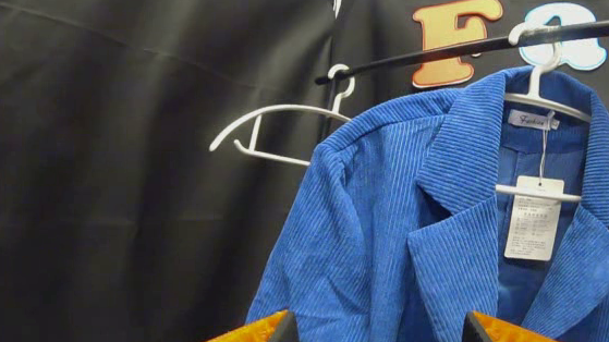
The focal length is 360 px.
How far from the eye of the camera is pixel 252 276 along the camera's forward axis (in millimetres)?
900

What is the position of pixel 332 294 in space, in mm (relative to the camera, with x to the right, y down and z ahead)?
(19, 120, 280)

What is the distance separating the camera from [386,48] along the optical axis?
3.026ft

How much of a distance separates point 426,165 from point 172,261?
0.63 metres

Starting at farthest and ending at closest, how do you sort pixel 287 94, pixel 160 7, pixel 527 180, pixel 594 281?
pixel 287 94
pixel 160 7
pixel 527 180
pixel 594 281

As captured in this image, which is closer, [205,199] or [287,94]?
[205,199]

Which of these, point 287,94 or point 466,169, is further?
point 287,94

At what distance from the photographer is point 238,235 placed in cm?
85.8

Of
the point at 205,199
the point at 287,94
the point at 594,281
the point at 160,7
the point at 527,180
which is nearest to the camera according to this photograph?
the point at 594,281

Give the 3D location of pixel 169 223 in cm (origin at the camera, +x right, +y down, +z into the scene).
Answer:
(-29.2, 12.8, 69.9)

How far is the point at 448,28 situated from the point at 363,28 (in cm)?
28.3

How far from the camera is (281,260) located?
29.8 centimetres

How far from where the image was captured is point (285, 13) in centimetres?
90.1

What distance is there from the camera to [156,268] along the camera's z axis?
0.67m

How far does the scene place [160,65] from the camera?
63.8cm

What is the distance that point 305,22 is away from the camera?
0.97 meters

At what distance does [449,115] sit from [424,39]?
0.71 metres

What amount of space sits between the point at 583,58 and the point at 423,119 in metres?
0.65

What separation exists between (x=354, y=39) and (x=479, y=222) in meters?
0.92

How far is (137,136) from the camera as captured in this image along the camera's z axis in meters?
0.62

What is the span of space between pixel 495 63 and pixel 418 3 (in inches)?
12.95

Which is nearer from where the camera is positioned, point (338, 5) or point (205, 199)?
point (205, 199)

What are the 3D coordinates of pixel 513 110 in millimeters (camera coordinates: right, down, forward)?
(180, -59, 259)
